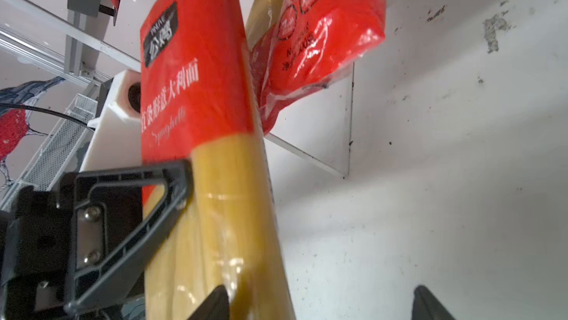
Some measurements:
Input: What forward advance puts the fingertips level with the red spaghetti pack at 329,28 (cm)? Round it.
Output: 7 cm
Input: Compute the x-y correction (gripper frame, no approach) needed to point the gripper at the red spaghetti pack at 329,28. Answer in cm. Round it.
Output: right 1 cm, then up 8 cm
